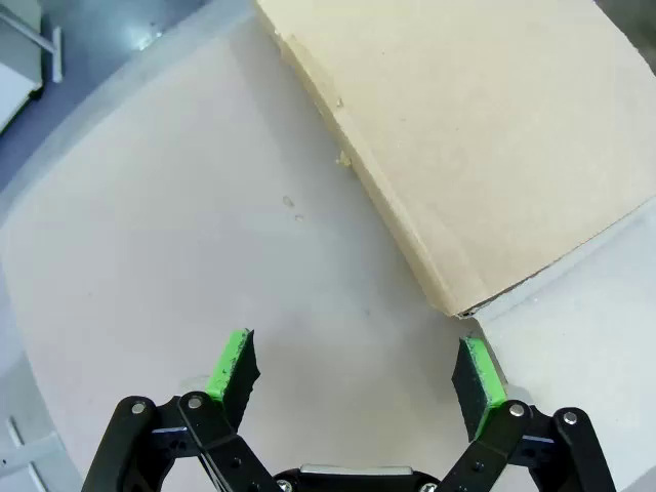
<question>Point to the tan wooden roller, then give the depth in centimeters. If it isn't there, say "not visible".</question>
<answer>not visible</answer>
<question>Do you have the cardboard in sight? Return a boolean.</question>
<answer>True</answer>
